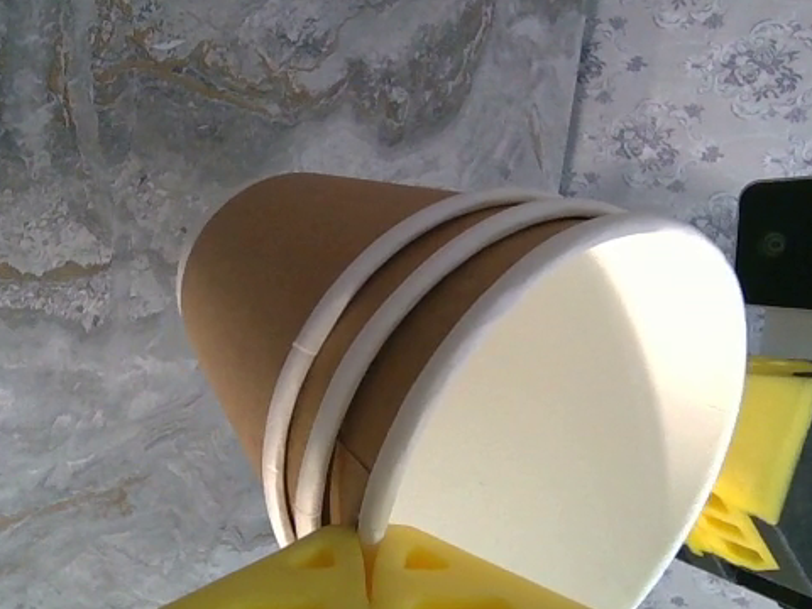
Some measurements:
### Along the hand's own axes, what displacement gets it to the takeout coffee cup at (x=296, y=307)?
0.011 meters left, 0.029 meters up, 0.024 meters forward.

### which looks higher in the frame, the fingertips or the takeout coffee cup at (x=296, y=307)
The takeout coffee cup at (x=296, y=307).

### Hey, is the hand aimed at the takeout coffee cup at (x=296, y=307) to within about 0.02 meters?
No.

